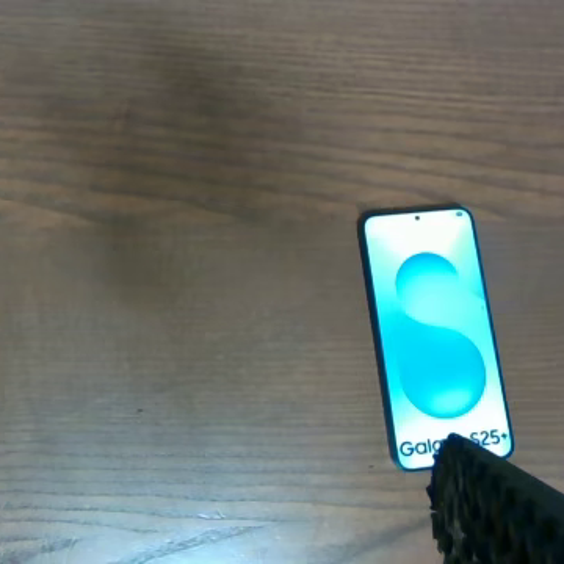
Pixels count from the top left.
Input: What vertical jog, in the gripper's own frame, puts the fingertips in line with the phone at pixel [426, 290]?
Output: Down by 2.8 inches.
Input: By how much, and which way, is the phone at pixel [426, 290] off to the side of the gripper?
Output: Right by 5.3 inches.
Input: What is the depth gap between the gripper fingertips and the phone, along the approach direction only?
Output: About 8.3 inches.
